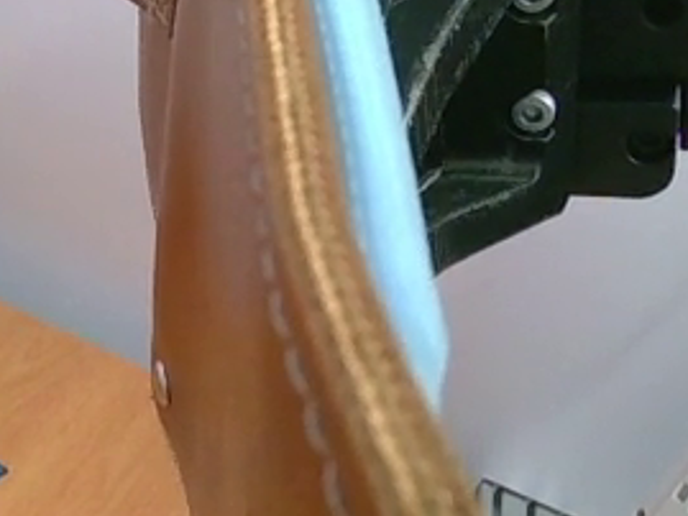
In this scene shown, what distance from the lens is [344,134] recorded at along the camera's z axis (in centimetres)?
6.8

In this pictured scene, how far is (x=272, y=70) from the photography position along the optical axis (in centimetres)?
7.1

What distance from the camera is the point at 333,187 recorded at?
0.213 ft

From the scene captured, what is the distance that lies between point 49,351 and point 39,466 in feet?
0.49

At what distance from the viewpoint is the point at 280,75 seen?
7.0cm

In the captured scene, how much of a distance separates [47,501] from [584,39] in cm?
53.1

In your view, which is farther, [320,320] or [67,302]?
[67,302]

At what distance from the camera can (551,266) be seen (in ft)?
2.58

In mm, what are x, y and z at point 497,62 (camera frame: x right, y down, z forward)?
(25, -32, 168)

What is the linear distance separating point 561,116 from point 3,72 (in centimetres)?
71.5

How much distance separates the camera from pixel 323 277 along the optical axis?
0.06 metres

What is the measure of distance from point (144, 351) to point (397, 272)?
81.3 centimetres

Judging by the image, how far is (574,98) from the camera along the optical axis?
0.17 meters

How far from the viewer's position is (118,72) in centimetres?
78.6

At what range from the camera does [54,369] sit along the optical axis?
759 mm

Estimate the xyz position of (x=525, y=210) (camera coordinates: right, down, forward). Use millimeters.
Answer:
(30, -8, 170)

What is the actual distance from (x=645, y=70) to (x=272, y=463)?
14.2 cm

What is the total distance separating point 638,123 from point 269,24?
0.406 feet

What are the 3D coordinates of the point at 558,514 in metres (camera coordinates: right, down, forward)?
(0.179, 0.216, 0.853)

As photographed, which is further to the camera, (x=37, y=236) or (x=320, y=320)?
(x=37, y=236)
